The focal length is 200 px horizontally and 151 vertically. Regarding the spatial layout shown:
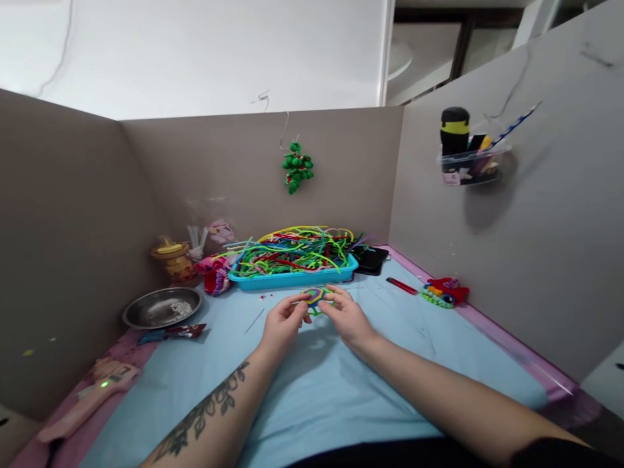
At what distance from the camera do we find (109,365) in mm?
351

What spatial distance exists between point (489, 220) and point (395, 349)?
355 mm

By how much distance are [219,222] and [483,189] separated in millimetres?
696

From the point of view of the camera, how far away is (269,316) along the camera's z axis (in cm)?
35.4

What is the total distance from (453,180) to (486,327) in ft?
1.301

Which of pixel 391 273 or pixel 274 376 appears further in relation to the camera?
pixel 391 273

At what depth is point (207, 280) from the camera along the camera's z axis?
0.584 metres

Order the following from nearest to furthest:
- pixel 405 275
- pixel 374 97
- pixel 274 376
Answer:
pixel 274 376
pixel 405 275
pixel 374 97

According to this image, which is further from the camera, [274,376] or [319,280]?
[319,280]

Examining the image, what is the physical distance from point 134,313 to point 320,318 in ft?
1.400

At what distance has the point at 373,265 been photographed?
0.659 m

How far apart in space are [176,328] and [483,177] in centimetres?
69.3

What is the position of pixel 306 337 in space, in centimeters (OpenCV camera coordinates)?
(-1.3, 27.7, 41.1)

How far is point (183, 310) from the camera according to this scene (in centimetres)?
50.8

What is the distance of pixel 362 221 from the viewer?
1026mm

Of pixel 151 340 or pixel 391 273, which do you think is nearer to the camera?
pixel 151 340

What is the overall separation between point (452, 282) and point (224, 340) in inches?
21.30

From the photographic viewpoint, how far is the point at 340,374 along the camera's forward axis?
325 mm

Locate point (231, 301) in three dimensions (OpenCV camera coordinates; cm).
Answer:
(-21.4, 23.9, 53.7)

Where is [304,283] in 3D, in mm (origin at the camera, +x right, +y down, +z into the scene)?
(-21, 184, 571)

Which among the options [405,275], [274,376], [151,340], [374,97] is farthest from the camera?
[374,97]

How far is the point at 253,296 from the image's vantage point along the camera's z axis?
0.549 metres

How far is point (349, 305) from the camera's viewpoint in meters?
0.365
